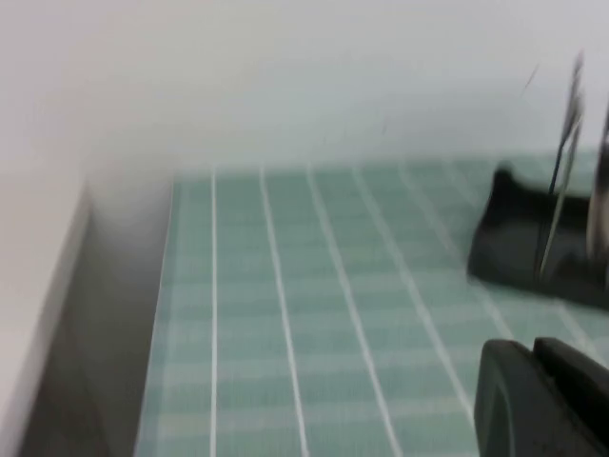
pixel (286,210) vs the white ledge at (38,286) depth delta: 2.9 in
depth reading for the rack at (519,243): 19.9 in
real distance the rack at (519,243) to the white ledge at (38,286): 15.9 in
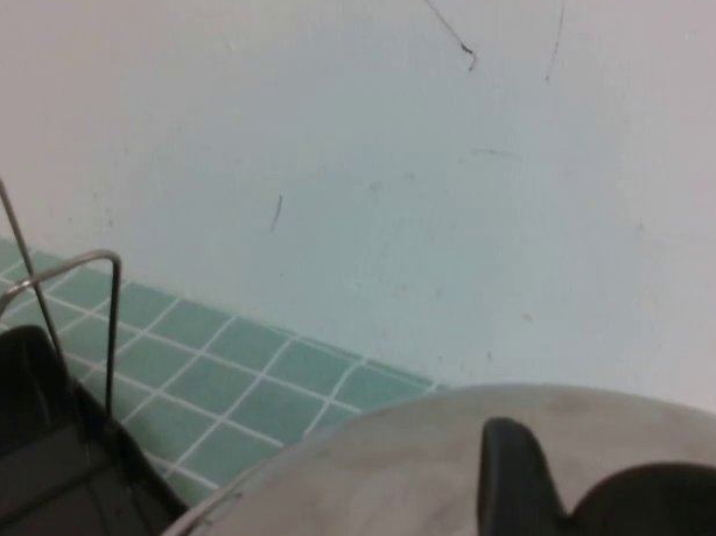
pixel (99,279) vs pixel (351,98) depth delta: 5.0 in
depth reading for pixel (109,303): 19.3 in
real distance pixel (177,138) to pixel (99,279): 5.2 in
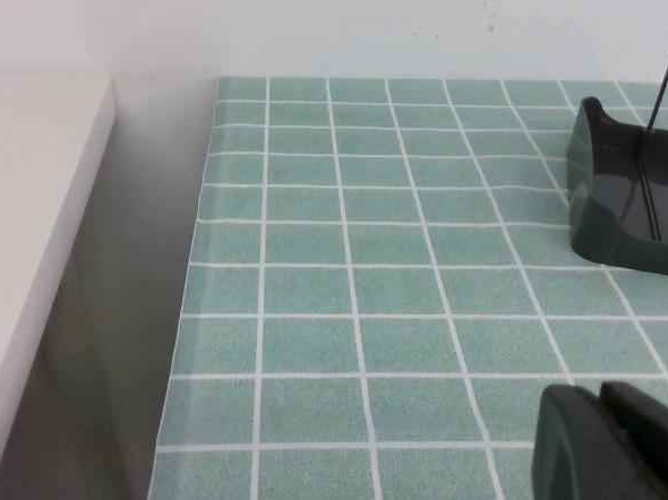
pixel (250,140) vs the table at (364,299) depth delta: 5.0 in
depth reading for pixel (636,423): 3.8 in
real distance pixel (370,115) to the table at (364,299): 8.3 in
